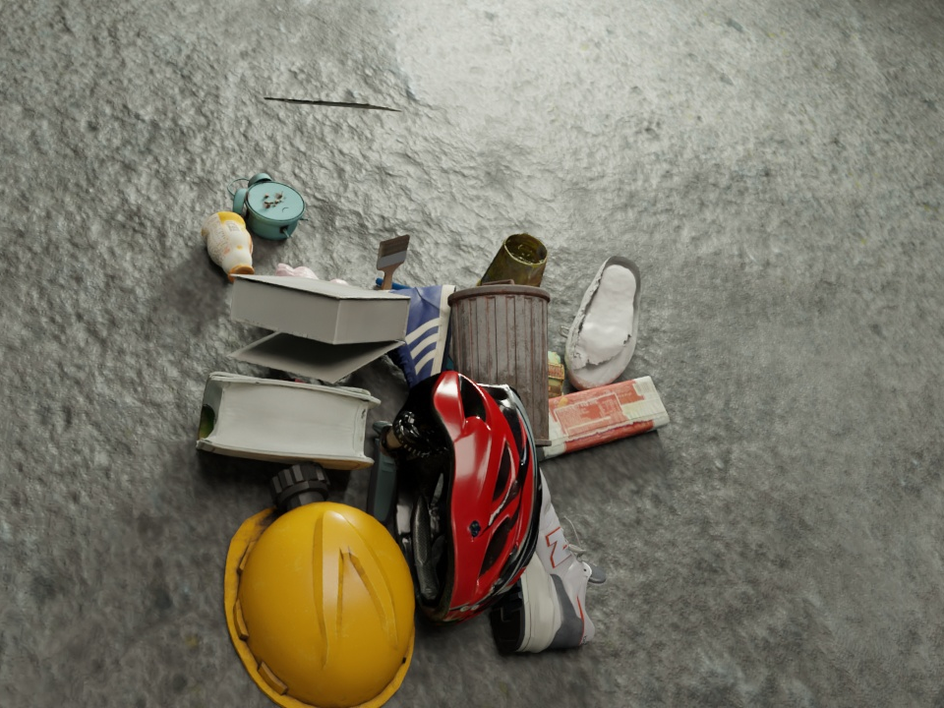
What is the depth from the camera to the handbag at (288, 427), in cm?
104.6
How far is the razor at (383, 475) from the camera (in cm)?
109.7
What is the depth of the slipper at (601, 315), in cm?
134.7
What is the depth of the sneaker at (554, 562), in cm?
105.9
